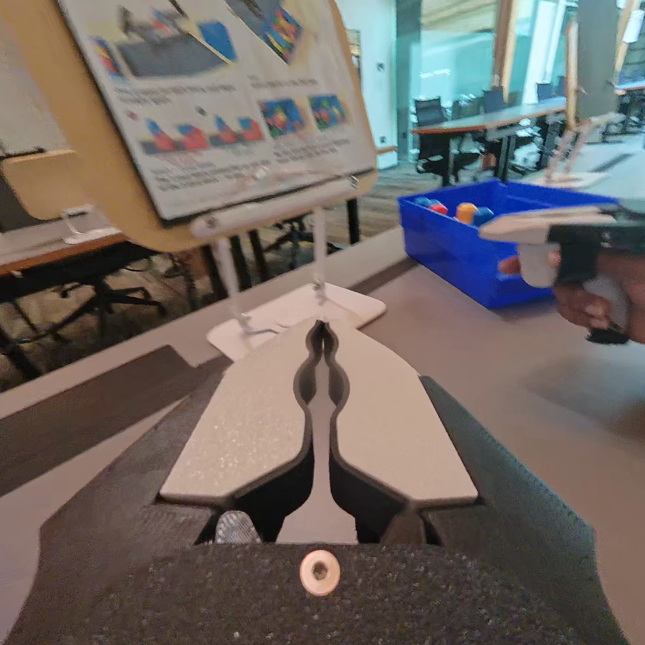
the point at (633, 34) depth - 5.116 m.
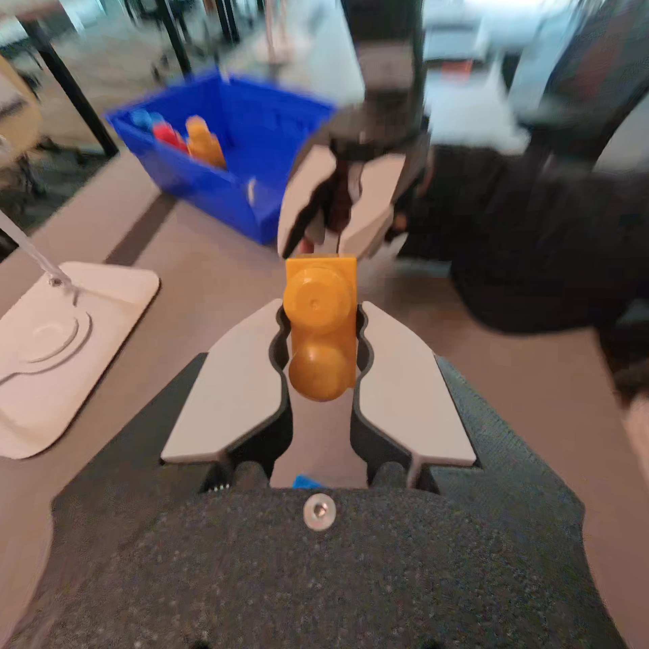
the point at (628, 189) depth - 0.237 m.
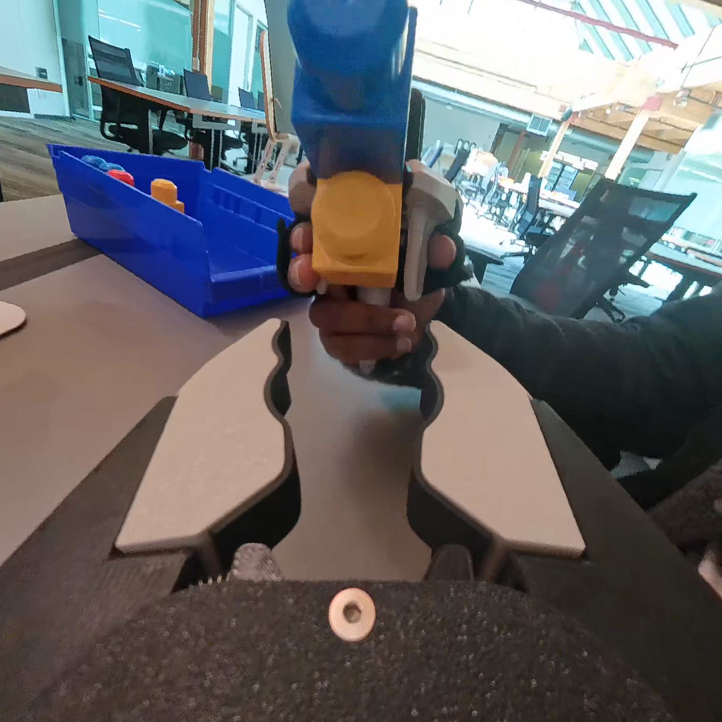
the point at (214, 142) depth - 3.605 m.
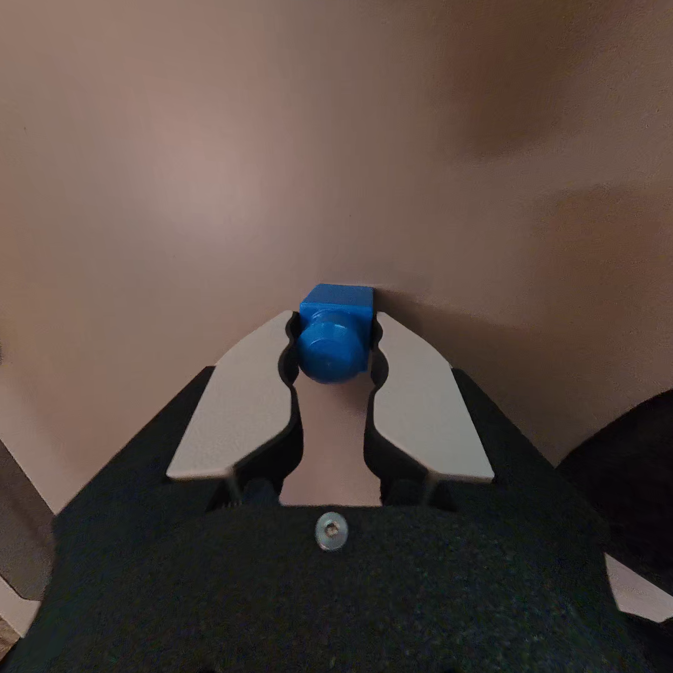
the point at (78, 56) depth - 0.126 m.
